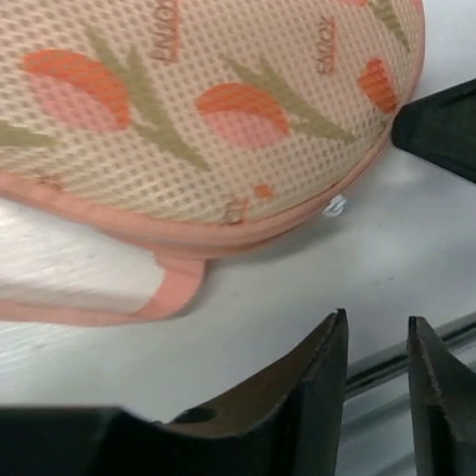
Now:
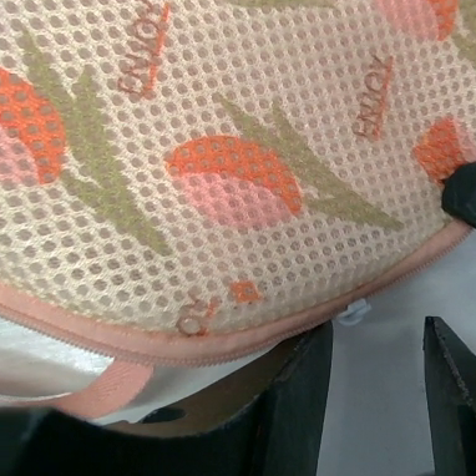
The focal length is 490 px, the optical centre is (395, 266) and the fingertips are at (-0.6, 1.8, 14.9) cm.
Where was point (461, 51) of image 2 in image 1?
[375, 14]
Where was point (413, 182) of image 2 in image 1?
[360, 104]
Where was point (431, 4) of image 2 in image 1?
out of view
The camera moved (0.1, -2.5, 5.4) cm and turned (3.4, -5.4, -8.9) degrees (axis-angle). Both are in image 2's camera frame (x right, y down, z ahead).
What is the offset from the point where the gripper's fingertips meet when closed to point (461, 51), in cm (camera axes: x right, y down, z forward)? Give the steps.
Match in image 1: (375, 14)
Lens distortion: too large to triangulate
Depth by eye: about 13.4 cm
Right of the camera = (x - centre x) * depth / focal length = (461 - 395) * 13.4 / 490 = 1.8 cm
Down from the camera = (y - centre y) * depth / focal length = (51 - 266) * 13.4 / 490 = -5.9 cm
From the fingertips = (right, down, depth) - fingertips = (1.8, -5.9, 13.4) - (-0.6, 1.8, 14.9) = (2.4, -7.7, -1.5) cm
Between the fingers? no
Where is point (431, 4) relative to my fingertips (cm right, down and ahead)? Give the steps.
Match in image 1: out of view, so can't triangulate
Depth by eye: about 13.0 cm
Right of the camera = (x - centre x) * depth / focal length = (431 - 395) * 13.0 / 490 = 1.0 cm
Down from the camera = (y - centre y) * depth / focal length = (4 - 266) * 13.0 / 490 = -7.0 cm
From the fingertips = (right, down, depth) - fingertips = (1.0, -7.0, 13.0) - (-0.6, 1.8, 14.9) = (1.6, -8.8, -1.9) cm
Between the fingers? no
